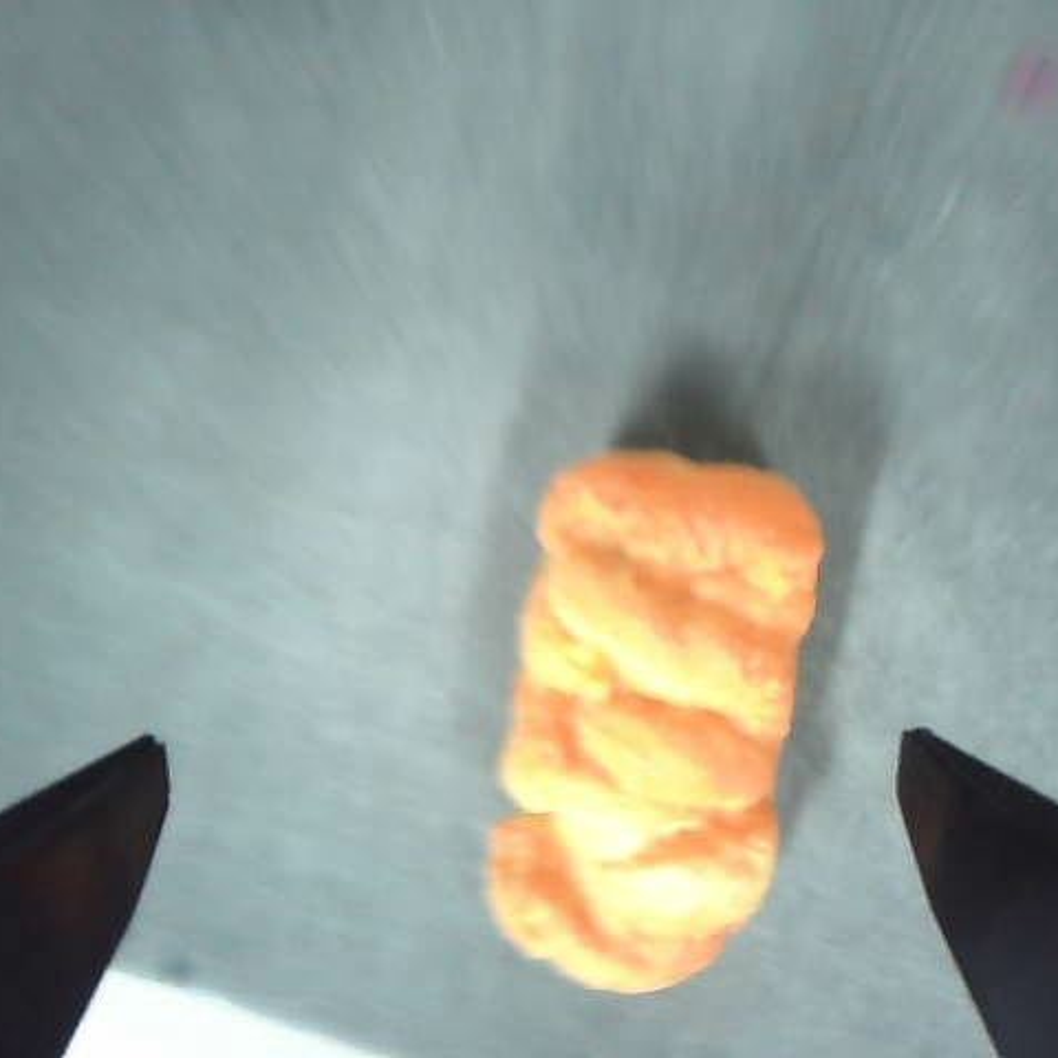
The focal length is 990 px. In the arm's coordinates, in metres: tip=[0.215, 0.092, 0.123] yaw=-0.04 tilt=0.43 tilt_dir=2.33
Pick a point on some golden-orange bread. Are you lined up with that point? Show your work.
Golden-orange bread: pixel (657, 719)
Where the gripper would land: (639, 661)
Error right in the image ≈ 0.003 m
Error up in the image ≈ -0.011 m
Image right, in the arm's axes = (cos(yaw), sin(yaw)) = (cos(-0.04), sin(-0.04)) = (0.999, -0.040)
Image up, in the arm's axes = (-sin(yaw), cos(yaw)) = (0.040, 0.999)
Move = error right × image right + error up × image up = 0.003 × (0.999, -0.040) + (-0.011) × (0.040, 0.999) = (0.003, -0.011) m
Goal = tip + move = (0.215, 0.092) + (0.003, -0.011) = (0.218, 0.081) m
Length of the move = √(0.003² + (-0.011)²) = 0.011 m
Lined up (within 0.02 m)? 0.011 < 0.02, so yes
